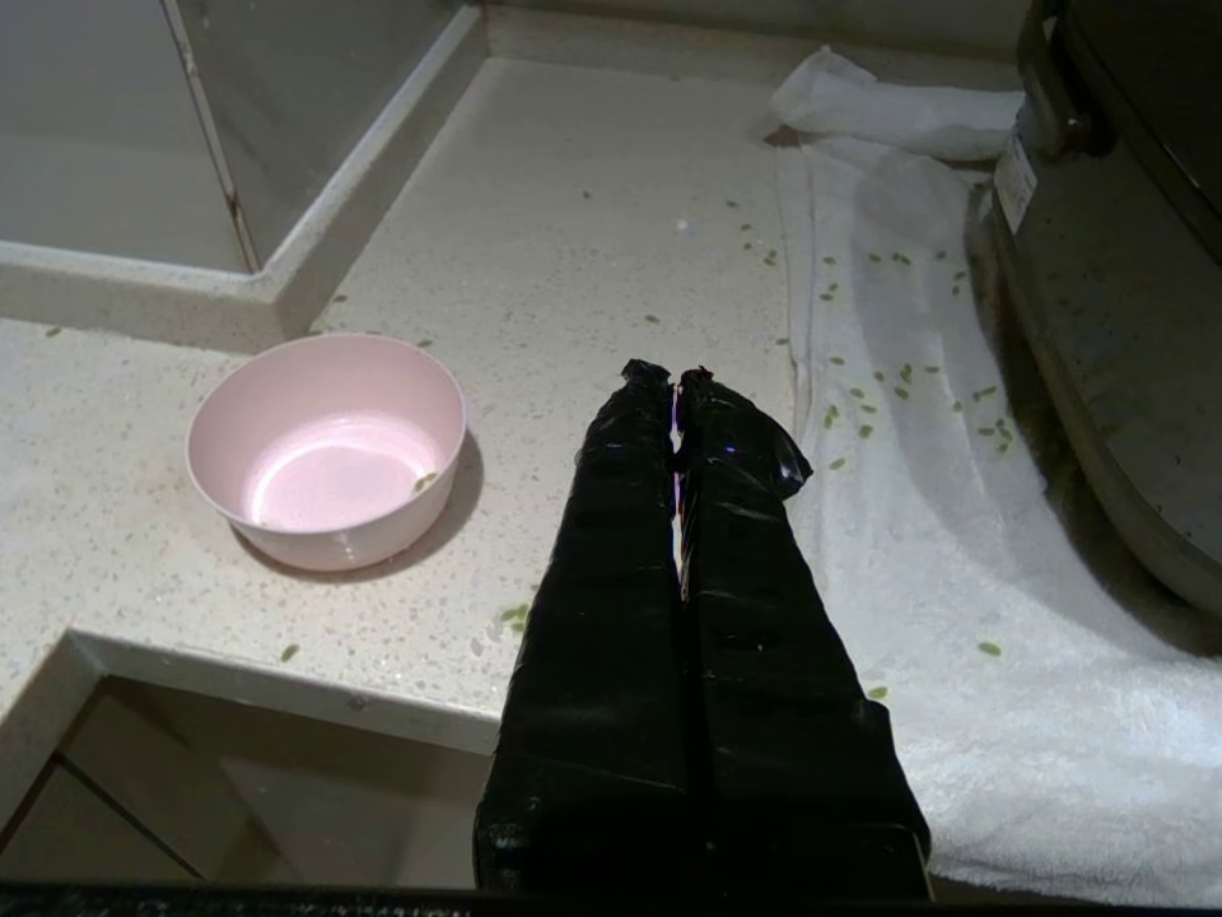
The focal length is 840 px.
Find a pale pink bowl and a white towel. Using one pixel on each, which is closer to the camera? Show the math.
Pale pink bowl: pixel (326, 434), depth ≈ 41.7 cm
White towel: pixel (1152, 755), depth ≈ 32.9 cm
Depths: 32.9 < 41.7
Closer: white towel
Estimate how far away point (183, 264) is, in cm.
44.0
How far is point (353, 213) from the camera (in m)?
0.51
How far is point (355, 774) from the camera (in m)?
0.42
